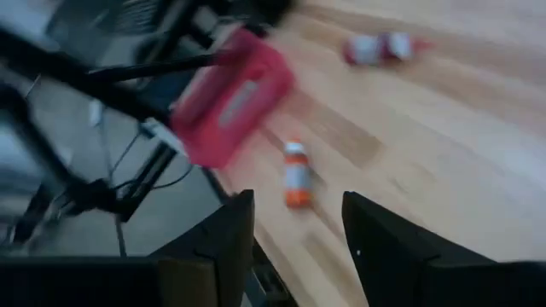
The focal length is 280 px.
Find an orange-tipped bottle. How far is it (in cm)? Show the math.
Pixel: (296, 161)
Edges: (286, 173), (309, 173)
Size in the image = 309 - 286 = 23 px
Actual size ≈ 3.4 cm
Depth = focal length × actual size / size in the image = 280 × 3.4 / 23 = 41.4 cm
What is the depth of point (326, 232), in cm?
37.2
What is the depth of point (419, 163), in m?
0.332
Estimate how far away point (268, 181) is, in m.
0.469
